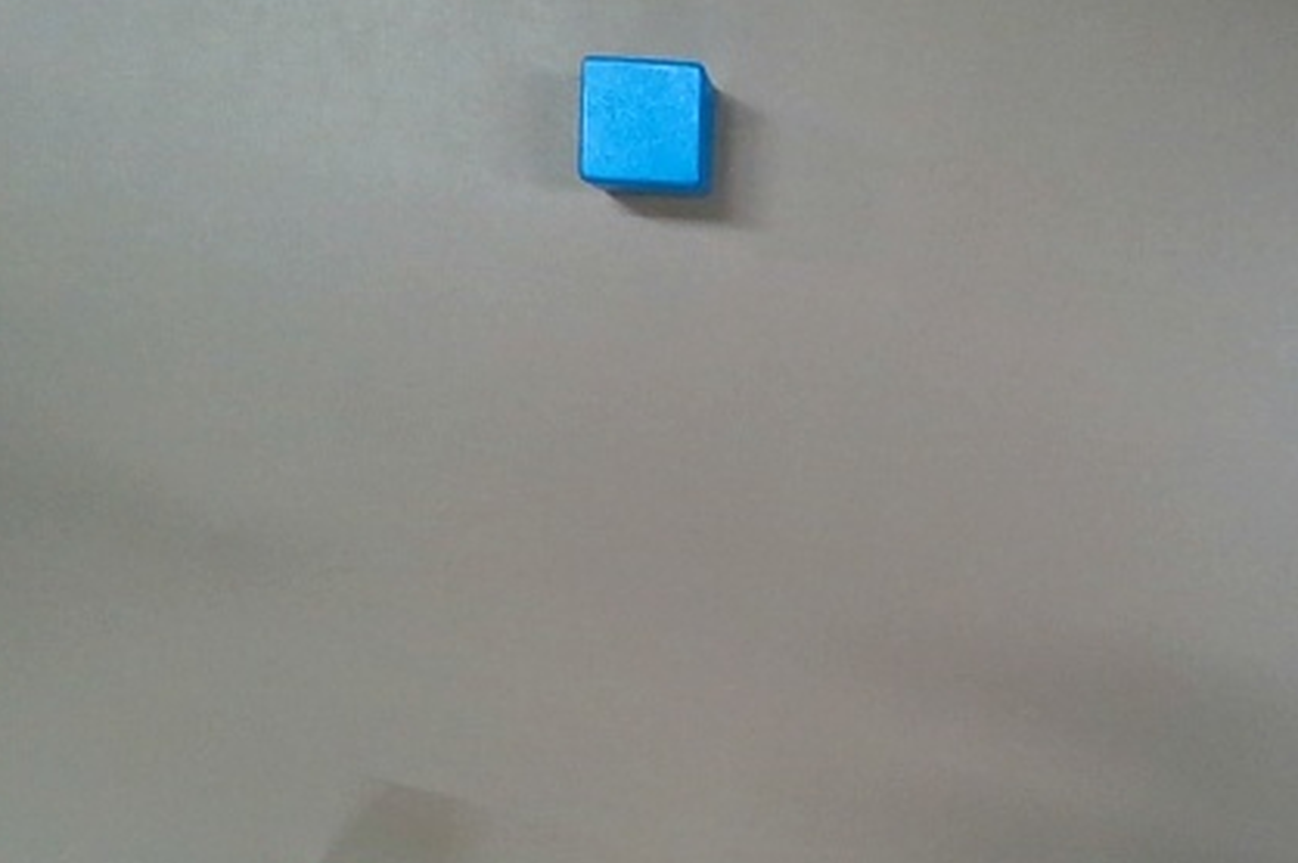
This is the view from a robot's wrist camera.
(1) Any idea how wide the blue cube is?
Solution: around 5.2 centimetres
